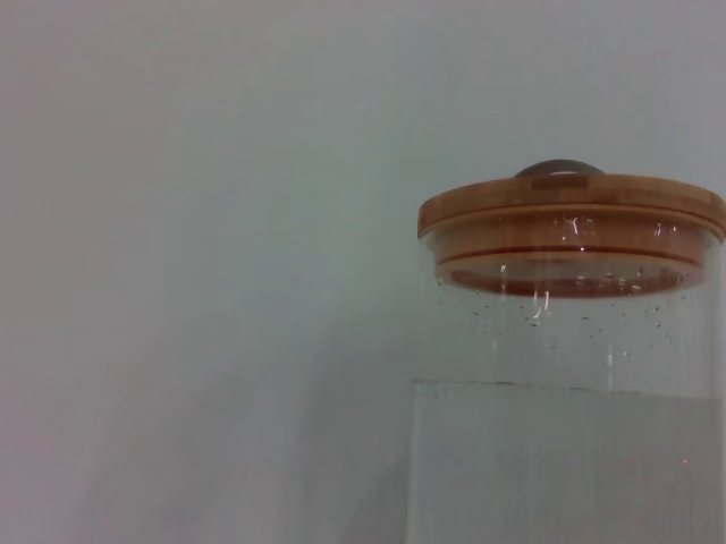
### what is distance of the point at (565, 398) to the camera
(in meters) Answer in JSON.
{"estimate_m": 0.316}

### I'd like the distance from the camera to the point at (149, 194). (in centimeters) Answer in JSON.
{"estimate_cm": 45.8}

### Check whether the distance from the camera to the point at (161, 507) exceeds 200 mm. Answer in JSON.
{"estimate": true}

